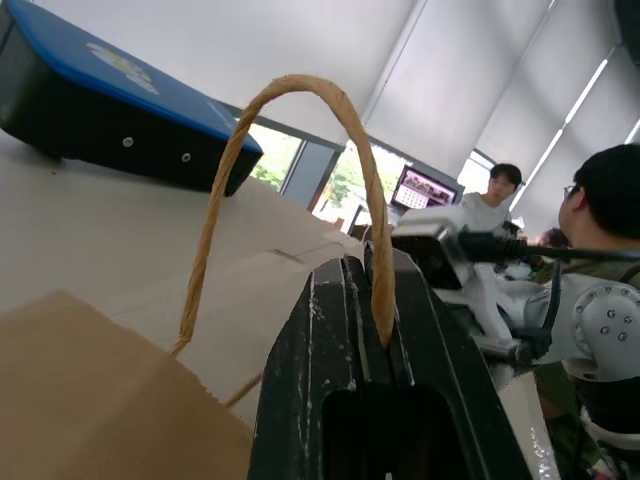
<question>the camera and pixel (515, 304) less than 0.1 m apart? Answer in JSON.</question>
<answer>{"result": false}</answer>
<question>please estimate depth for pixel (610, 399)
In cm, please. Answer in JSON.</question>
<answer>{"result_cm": 29.4}</answer>
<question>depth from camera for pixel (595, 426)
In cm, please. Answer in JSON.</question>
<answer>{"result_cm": 31.4}</answer>
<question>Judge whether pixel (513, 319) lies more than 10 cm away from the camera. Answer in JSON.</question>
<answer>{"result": true}</answer>
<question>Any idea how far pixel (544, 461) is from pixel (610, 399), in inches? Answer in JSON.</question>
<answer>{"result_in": 5.8}</answer>
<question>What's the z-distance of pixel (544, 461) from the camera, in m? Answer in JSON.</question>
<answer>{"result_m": 0.395}</answer>
